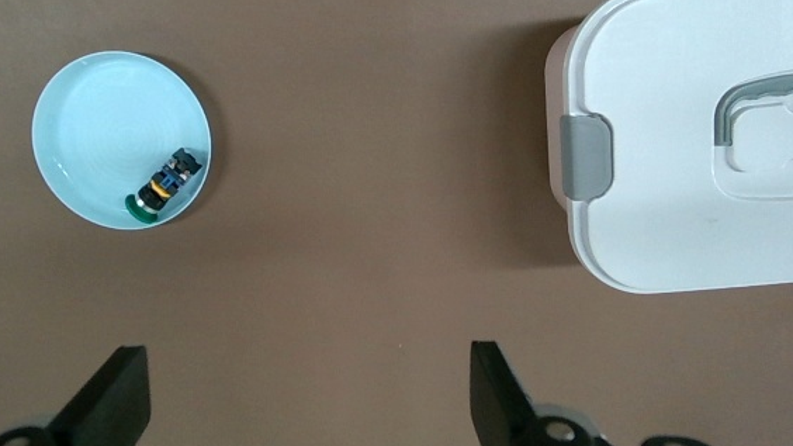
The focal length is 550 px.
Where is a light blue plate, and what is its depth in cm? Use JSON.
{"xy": [113, 116], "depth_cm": 56.0}
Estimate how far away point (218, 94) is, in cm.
55.8
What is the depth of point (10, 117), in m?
0.568
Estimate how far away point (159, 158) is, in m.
0.567
